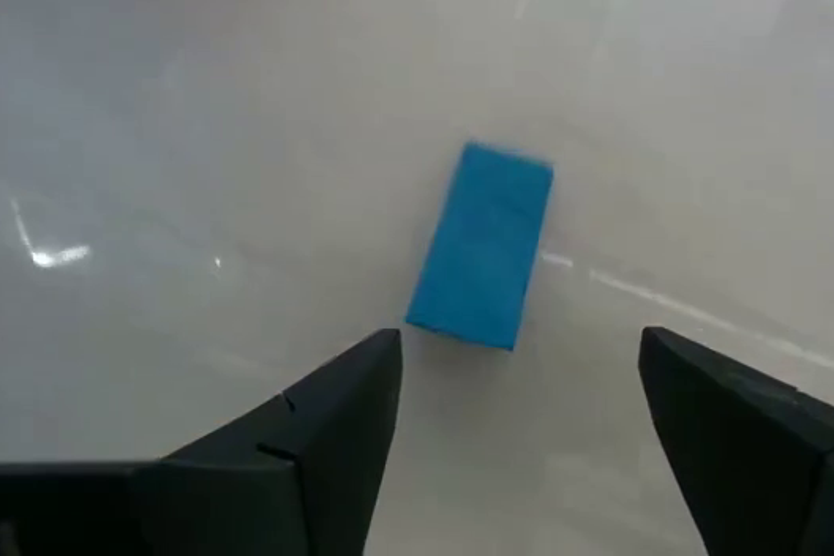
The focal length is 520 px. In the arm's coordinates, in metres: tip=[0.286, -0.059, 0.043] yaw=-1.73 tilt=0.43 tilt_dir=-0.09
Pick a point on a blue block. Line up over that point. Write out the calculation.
Blue block: at (479, 262)
Spot straight below the gripper: (523, 336)
Gap right in the picture ~ -0.014 m
Gap up in the picture ~ 0.022 m
Picture right, in the arm's axes = (cos(yaw), sin(yaw)) = (cos(-1.73), sin(-1.73)) = (-0.159, -0.987)
Picture up, in the arm's axes = (-sin(yaw), cos(yaw)) = (0.987, -0.159)
Move = gap right * picture right + gap up * picture up = -0.014 * (-0.159, -0.987) + 0.022 * (0.987, -0.159) = (0.024, 0.010) m
Target = tip + move = (0.286, -0.059) + (0.024, 0.010) = (0.310, -0.049) m
Distance to move = sqrt(0.024**2 + 0.010**2) = 0.026 m
Lined up already (within 0.02 m)? 0.026 >= 0.02, so no
